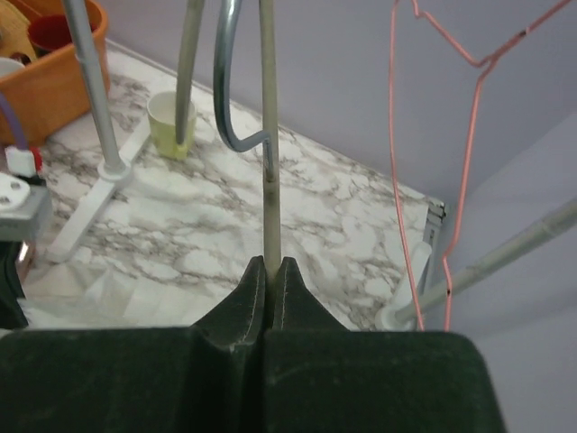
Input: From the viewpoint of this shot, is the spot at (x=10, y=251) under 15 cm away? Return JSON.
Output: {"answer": false}
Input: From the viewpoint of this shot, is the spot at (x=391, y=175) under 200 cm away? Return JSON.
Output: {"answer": true}
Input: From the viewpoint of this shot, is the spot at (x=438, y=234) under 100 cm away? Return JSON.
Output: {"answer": true}
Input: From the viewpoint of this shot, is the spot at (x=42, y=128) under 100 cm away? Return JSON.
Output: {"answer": true}
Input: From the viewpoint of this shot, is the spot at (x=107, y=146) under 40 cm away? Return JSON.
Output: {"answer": false}
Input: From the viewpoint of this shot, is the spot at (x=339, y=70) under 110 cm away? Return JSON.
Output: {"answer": true}
